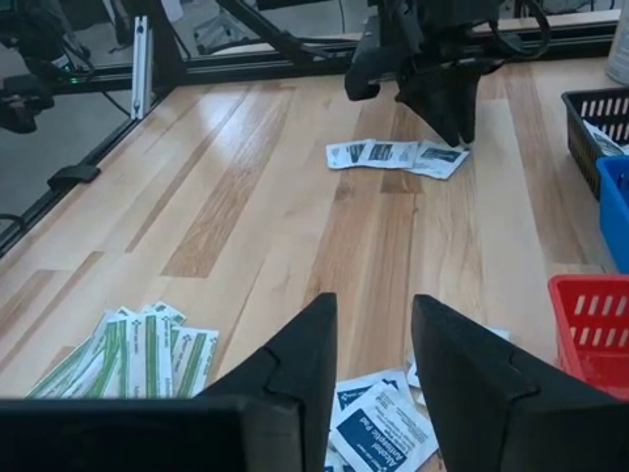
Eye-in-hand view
whether the spot at (x=392, y=315) is farther from the viewer than the spot at (x=421, y=316)
True or false?
Answer: true
How far off is the spot at (x=143, y=25) from whoever took this picture in mm? Digits only.
Answer: 626
Length of the straight line joining the spot at (x=612, y=76) and the spot at (x=122, y=319) in mm? Digits only.
Answer: 574
Pick the nearer of the spot at (x=612, y=76) and the spot at (x=372, y=334).
Answer: spot at (x=372, y=334)
Calculate the distance from the spot at (x=421, y=316) to the spot at (x=579, y=241). Give it in mm. Digits only.
Answer: 281
Can you tell if the spot at (x=122, y=319) is more than 200 mm away from the camera? True or false?
Answer: true
What's the 3D distance the spot at (x=372, y=334) to the spot at (x=143, y=25) in mm? Digits only.
Answer: 581
